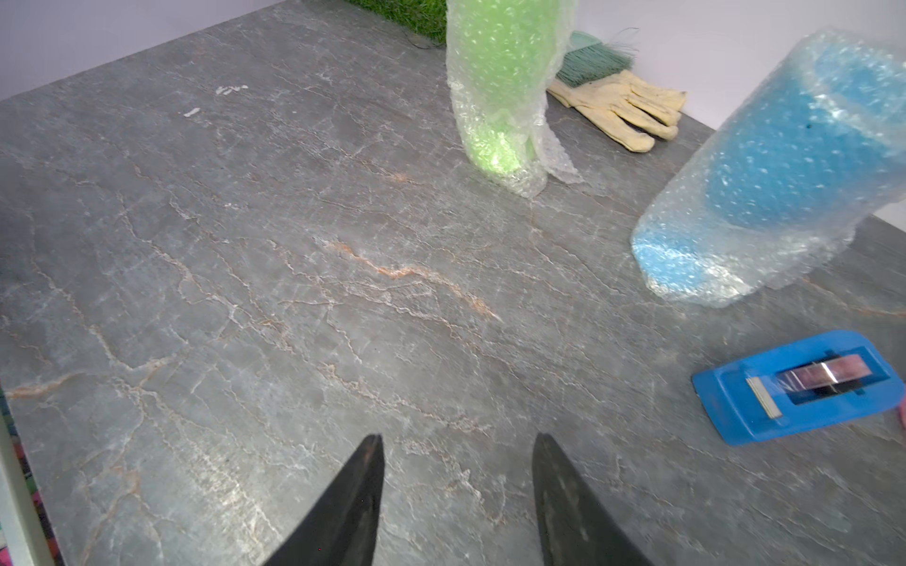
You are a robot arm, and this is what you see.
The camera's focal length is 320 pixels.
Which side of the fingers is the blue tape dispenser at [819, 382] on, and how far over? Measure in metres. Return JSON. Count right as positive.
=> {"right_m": 0.251}
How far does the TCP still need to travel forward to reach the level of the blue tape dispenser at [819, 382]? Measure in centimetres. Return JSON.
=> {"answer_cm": 10.6}
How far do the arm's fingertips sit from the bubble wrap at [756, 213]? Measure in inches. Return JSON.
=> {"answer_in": 9.8}
